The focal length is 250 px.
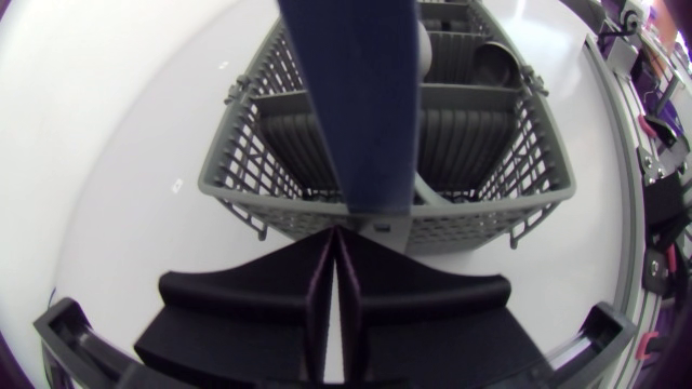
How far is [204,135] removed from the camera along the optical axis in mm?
286

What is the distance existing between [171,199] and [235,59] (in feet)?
0.846

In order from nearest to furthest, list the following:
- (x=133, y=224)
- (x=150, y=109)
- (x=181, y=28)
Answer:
(x=133, y=224) → (x=150, y=109) → (x=181, y=28)

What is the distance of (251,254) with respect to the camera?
0.647ft

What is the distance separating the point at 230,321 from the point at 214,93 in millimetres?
372

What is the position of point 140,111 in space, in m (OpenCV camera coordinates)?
(-0.424, -0.140, 0.392)

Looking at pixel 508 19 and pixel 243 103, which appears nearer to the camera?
pixel 243 103

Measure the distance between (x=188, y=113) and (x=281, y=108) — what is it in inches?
11.18

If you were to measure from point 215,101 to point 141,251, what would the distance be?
235mm

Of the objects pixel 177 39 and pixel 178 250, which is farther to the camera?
pixel 177 39

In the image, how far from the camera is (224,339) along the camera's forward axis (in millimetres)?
31

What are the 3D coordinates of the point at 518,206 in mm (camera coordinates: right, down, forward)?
(75, 13, 80)

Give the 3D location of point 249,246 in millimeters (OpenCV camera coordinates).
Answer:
(-77, 62, 201)

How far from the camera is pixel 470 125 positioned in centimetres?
12.2

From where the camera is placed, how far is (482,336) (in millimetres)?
31

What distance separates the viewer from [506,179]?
13.0cm

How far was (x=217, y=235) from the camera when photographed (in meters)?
0.214

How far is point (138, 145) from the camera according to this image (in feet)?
1.086

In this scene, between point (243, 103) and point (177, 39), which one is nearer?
point (243, 103)

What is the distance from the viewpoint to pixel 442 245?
0.145 metres

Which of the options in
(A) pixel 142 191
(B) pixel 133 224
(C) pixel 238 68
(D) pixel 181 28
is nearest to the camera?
(B) pixel 133 224

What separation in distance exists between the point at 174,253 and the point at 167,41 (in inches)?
21.59

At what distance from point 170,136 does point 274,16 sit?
321 mm
